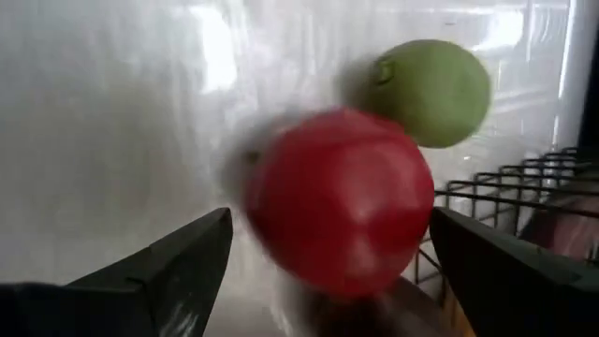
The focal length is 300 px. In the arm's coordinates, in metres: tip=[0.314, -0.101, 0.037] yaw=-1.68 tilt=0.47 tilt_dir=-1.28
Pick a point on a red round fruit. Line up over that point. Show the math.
Red round fruit: at (340, 196)
Spot straight below the gripper: (332, 221)
Offset right in the image ≈ -0.008 m (as if seen from straight overhead; perspective puts the point's pixel right of the landing spot)
Offset up in the image ≈ 0.014 m
Image right, in the arm's axes = (cos(yaw), sin(yaw)) = (cos(-1.68), sin(-1.68)) = (-0.109, -0.994)
Image up, in the arm's axes = (-sin(yaw), cos(yaw)) = (0.994, -0.109)
Move = offset right × image right + offset up × image up = -0.008 × (-0.109, -0.994) + 0.014 × (0.994, -0.109) = (0.015, 0.006) m
New position = tip + move = (0.314, -0.101) + (0.015, 0.006) = (0.329, -0.095) m
Distance to move = √(0.015² + 0.006²) = 0.016 m
Lined up before moving (within 0.02 m)? 0.016 < 0.02, so yes
